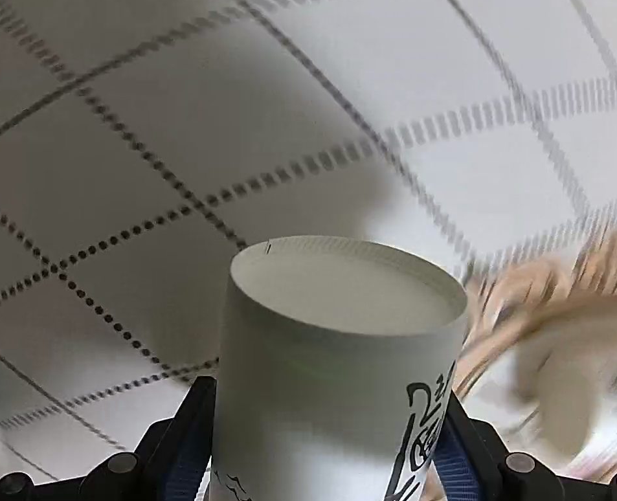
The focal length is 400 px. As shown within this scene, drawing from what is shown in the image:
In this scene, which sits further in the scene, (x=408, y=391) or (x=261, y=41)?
(x=261, y=41)

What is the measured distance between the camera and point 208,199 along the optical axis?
12.8cm

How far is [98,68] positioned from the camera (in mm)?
110

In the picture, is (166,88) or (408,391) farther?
(166,88)

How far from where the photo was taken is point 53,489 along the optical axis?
6.5 centimetres

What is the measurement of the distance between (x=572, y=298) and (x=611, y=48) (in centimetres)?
11.8

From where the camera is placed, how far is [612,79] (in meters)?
0.12

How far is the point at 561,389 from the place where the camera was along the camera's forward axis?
6.52 inches

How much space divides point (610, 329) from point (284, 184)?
0.18 meters

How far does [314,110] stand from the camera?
0.12 meters

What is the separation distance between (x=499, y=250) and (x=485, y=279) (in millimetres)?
13

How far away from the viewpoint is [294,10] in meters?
0.11

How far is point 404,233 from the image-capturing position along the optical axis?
138 millimetres

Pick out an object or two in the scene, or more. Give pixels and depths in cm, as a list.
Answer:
- table (257, 68): 11.7 cm
- cup (331, 417): 6.9 cm

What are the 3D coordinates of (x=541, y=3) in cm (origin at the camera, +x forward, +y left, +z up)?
(11.4, -8.9, 9.9)

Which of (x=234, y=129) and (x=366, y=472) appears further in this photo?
(x=234, y=129)

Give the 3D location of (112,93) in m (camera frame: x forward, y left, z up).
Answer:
(0.113, 0.064, 0.053)

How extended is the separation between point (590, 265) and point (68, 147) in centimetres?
21.9
